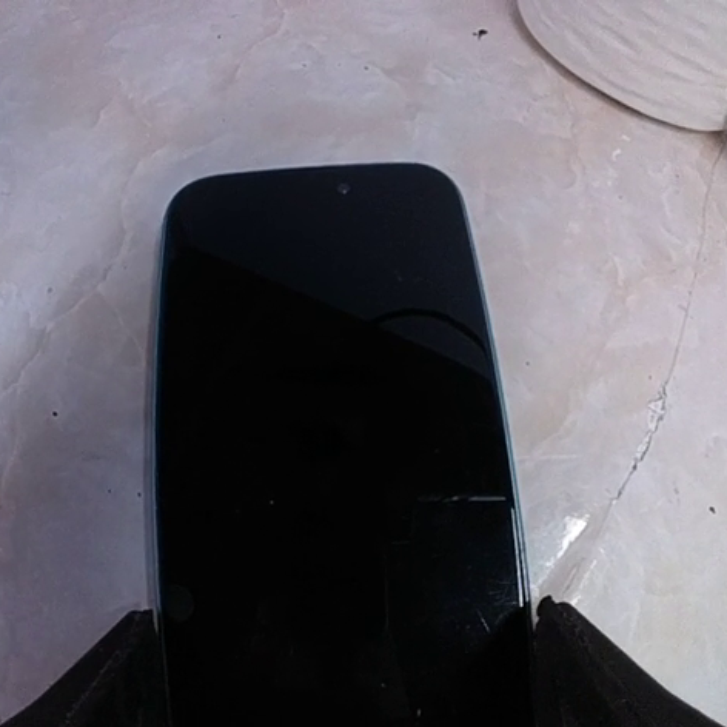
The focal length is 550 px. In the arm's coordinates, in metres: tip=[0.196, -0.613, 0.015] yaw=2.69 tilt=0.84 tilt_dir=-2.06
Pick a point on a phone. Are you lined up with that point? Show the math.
Phone: pixel (342, 566)
Spot straight below the gripper: (348, 639)
Gap right in the picture ~ -0.001 m
Gap up in the picture ~ 0.015 m
Picture right, in the arm's axes = (cos(yaw), sin(yaw)) = (cos(2.69), sin(2.69)) = (-0.900, 0.436)
Picture up, in the arm's axes = (-sin(yaw), cos(yaw)) = (-0.436, -0.900)
Move = gap right * picture right + gap up * picture up = -0.001 * (-0.900, 0.436) + 0.015 * (-0.436, -0.900) = (-0.006, -0.014) m
New position = tip + move = (0.196, -0.613) + (-0.006, -0.014) = (0.190, -0.627) m
Length of the move = sqrt((-0.006)**2 + (-0.014)**2) = 0.015 m
Lined up (within 0.02 m)? 0.015 < 0.02, so yes
